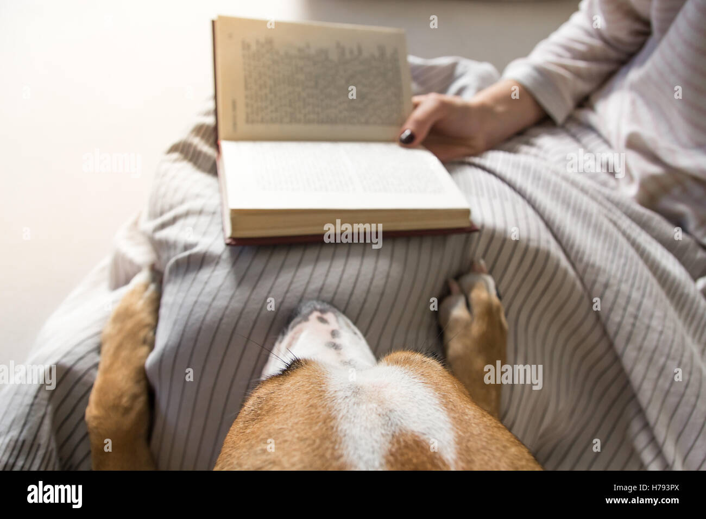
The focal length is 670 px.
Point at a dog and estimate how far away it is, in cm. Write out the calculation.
Location: (329, 394)
Edge pixels: (89, 398), (498, 394)
Apparent size = √((498 - 89)² + (398 - 394)²) = 409 px
Real size ≈ 25.6 cm
Distance = focal length × real size / apparent size = 670 × 25.6 / 409 = 41.9 cm
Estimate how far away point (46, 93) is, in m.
0.881
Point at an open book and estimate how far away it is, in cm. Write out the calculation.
Location: (321, 135)
Edge pixels: (213, 35), (431, 232)
Apparent size = √((431 - 213)² + (232 - 35)²) = 294 px
Real size ≈ 26.0 cm
Distance = focal length × real size / apparent size = 670 × 26.0 / 294 = 59.3 cm
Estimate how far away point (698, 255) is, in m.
0.595
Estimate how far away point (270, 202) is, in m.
0.498
